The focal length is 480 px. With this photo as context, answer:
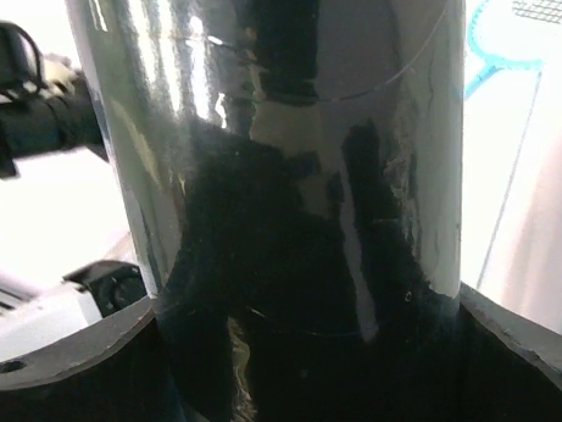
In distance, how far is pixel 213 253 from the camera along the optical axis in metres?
0.071

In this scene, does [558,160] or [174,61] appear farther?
[558,160]

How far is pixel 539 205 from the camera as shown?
1.127 feet

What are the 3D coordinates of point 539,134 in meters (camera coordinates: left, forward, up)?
(-0.213, 0.378, 0.063)

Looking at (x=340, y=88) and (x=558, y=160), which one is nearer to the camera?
(x=340, y=88)

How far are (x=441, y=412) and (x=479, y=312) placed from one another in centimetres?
2.3

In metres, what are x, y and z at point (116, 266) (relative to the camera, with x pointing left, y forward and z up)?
(0.174, 0.520, -0.059)

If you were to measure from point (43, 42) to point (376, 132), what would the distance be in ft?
2.351

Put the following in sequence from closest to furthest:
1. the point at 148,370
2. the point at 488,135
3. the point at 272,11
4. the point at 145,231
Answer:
the point at 272,11 → the point at 145,231 → the point at 148,370 → the point at 488,135

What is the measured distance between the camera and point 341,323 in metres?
0.073

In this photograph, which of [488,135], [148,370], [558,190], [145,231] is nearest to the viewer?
[145,231]

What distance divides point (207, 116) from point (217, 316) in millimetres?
32

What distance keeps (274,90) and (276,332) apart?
36mm

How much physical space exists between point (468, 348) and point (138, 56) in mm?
88

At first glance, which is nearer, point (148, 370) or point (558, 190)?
point (148, 370)

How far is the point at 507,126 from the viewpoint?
18.31 inches

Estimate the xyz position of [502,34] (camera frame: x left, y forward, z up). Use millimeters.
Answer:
(-255, 531, 203)

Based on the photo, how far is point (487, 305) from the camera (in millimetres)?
105

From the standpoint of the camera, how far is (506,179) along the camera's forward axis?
0.433 metres

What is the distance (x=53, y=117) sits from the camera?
468 millimetres

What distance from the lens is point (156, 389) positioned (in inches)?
4.07

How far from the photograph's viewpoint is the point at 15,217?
0.777 metres
